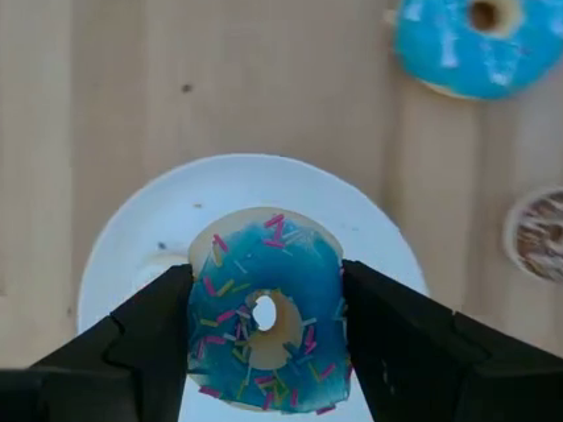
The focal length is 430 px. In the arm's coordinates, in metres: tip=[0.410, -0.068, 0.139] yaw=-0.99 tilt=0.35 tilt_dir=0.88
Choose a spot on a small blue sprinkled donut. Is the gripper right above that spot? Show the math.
Small blue sprinkled donut: at (261, 315)
Spot straight below the gripper: (261, 273)
Error right in the image: about 0.000 m
Error up in the image: about -0.005 m
Image right, in the arm's axes = (cos(yaw), sin(yaw)) = (cos(-0.99), sin(-0.99)) = (0.549, -0.836)
Image up, in the arm's axes = (-sin(yaw), cos(yaw)) = (0.836, 0.549)
Move = error right * image right + error up * image up = 0.000 * (0.549, -0.836) + (-0.005) * (0.836, 0.549) = (-0.004, -0.003) m
New position = tip + move = (0.410, -0.068) + (-0.004, -0.003) = (0.406, -0.071) m
Distance to move = sqrt((-0.004)^2 + (-0.003)^2) = 0.005 m
Lined up (within 0.02 m)? 0.005 < 0.02, so yes
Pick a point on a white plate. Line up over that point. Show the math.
White plate: at (191, 207)
Spot straight below the gripper: (261, 273)
Error right in the image: about -0.044 m
Error up in the image: about 0.012 m
Image right, in the arm's axes = (cos(yaw), sin(yaw)) = (cos(-0.99), sin(-0.99)) = (0.549, -0.836)
Image up, in the arm's axes = (-sin(yaw), cos(yaw)) = (0.836, 0.549)
Move = error right * image right + error up * image up = -0.044 * (0.549, -0.836) + 0.012 * (0.836, 0.549) = (-0.014, 0.043) m
New position = tip + move = (0.410, -0.068) + (-0.014, 0.043) = (0.396, -0.025) m
Distance to move = sqrt((-0.014)^2 + 0.043^2) = 0.045 m
Lined up before the move (within 0.02 m)? 0.045 >= 0.02, so no
